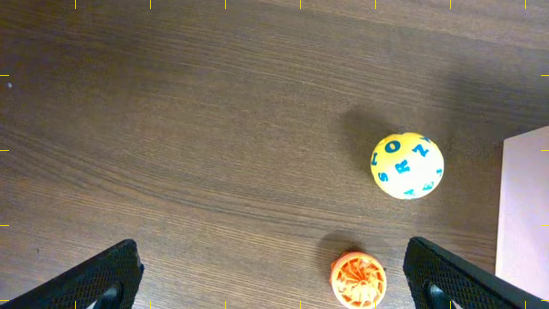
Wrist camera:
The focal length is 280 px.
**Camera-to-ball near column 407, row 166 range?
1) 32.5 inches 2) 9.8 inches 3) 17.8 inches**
2)

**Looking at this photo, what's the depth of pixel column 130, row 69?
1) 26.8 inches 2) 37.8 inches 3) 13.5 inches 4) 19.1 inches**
3)

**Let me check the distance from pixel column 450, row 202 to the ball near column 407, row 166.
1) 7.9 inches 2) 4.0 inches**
2)

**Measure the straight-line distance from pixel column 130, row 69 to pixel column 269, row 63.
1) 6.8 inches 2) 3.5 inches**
1)

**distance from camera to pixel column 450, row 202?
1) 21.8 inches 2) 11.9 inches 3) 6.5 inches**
2)

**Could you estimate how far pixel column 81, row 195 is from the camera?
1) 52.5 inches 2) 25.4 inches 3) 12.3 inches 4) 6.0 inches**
3)

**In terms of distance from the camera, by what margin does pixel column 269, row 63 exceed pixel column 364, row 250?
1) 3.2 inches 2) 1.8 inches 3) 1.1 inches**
2)

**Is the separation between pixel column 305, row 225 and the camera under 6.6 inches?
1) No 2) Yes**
1)

